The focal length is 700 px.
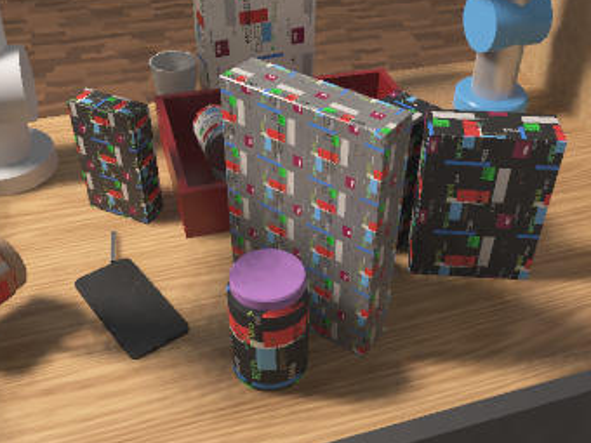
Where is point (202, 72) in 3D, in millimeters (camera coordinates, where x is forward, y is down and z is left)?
(1147, -242, 150)

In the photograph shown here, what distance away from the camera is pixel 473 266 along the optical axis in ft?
2.874

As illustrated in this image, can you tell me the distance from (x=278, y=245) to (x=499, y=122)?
0.284 metres

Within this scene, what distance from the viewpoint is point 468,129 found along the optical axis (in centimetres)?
76.9

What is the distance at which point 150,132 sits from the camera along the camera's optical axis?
909 millimetres

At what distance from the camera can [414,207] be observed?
0.874m

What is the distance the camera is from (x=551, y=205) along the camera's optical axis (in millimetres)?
1005

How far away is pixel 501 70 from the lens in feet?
3.719

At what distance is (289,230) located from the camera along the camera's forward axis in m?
0.744

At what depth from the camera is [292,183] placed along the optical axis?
0.702 meters

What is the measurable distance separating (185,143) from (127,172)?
0.213 meters

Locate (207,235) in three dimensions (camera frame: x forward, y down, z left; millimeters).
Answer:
(952, 19, 118)
